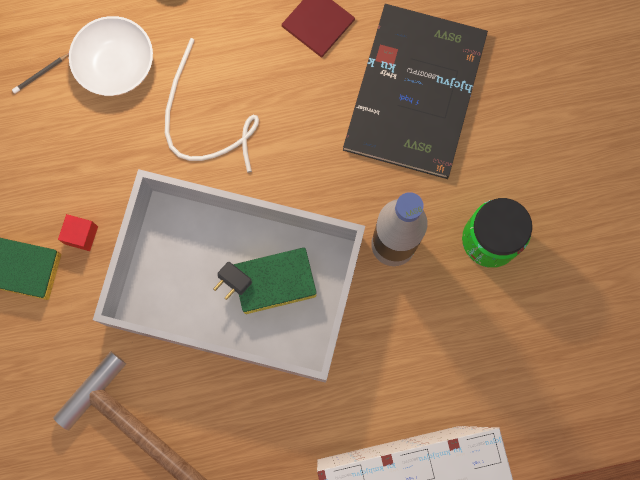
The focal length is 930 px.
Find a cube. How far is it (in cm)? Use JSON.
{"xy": [78, 232], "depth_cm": 121.8}
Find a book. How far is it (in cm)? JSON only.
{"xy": [415, 91], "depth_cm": 127.6}
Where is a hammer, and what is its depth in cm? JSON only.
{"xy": [121, 418], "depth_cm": 118.3}
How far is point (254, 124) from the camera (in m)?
1.276
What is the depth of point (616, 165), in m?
1.272
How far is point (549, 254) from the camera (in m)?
1.249
